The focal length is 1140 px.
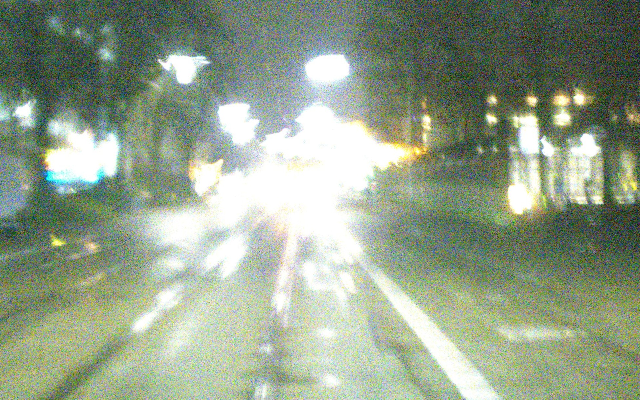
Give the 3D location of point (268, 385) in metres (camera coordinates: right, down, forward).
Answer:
(-0.37, 1.41, 8.52)

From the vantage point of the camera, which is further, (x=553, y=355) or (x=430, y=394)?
(x=553, y=355)

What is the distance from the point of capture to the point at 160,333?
11.6m

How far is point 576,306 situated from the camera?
14.7 m

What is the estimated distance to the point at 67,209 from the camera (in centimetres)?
4567

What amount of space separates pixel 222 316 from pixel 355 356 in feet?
10.5

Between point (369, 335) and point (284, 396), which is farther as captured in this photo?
point (369, 335)

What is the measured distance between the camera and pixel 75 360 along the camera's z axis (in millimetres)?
10107

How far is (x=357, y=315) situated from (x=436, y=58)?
36693mm

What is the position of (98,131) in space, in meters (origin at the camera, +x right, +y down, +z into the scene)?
(-10.48, -3.04, 54.53)

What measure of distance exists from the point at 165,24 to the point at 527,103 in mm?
16636

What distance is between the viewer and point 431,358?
32.1 feet

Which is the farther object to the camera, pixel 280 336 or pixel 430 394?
pixel 280 336

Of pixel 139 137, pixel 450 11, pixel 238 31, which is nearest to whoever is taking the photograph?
pixel 450 11

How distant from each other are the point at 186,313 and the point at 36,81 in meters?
29.9

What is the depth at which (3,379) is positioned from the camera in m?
8.94

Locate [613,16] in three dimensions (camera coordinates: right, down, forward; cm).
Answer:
(1435, -866, 5534)

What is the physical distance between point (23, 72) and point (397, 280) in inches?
989

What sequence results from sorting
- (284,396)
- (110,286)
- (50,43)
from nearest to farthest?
1. (284,396)
2. (110,286)
3. (50,43)

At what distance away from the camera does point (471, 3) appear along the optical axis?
162 feet

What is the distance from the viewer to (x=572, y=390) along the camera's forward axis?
861cm

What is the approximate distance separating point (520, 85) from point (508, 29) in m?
16.0

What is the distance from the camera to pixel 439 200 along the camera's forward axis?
55705 millimetres
